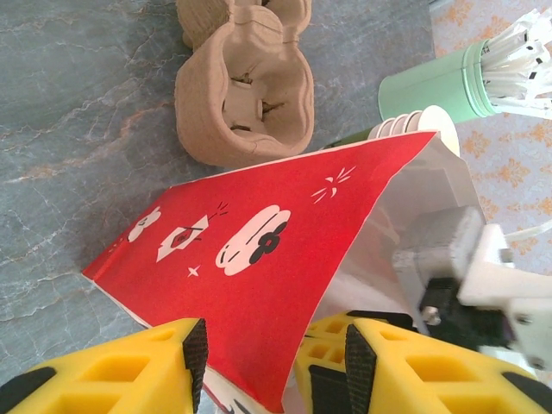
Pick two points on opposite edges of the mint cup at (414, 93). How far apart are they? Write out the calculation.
True size: about 15.3 cm
Opposite edges: (378, 102), (482, 79)
Size in the image = sqrt((482 - 378)^2 + (102 - 79)^2) = 107 px
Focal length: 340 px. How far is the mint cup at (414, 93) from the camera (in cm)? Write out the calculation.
Depth = focal length * true size / size in the image = 340 * 15.3 / 107 = 48.6 cm
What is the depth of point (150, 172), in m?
0.321
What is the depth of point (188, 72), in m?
0.272
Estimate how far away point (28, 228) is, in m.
0.260
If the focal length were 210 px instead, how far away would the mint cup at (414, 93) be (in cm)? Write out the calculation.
Depth = focal length * true size / size in the image = 210 * 15.3 / 107 = 30.0 cm
